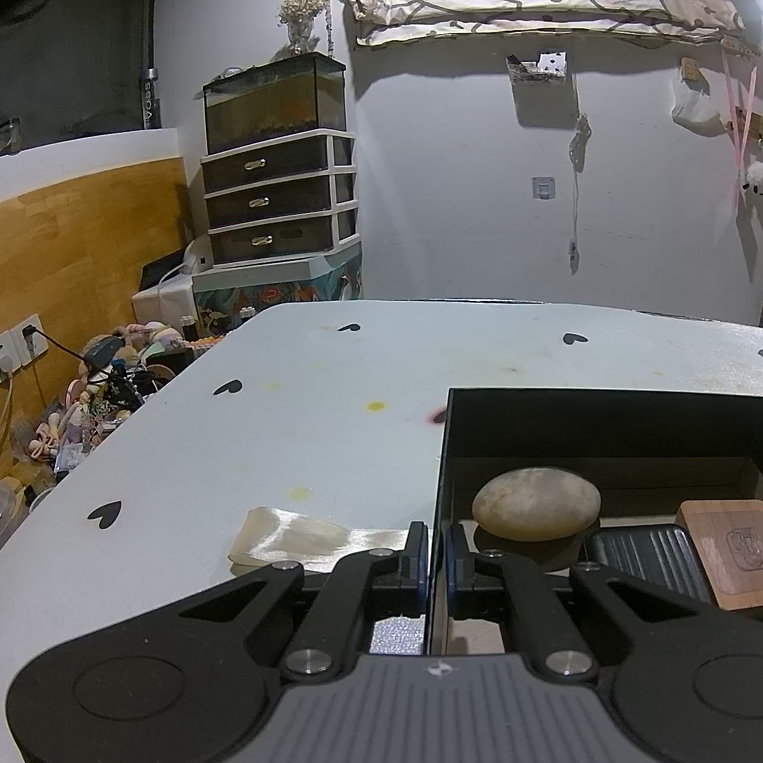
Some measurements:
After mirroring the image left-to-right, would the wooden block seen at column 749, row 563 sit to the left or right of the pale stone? left
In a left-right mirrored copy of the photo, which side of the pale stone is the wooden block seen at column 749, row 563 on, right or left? left
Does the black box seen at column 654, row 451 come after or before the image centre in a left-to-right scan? after
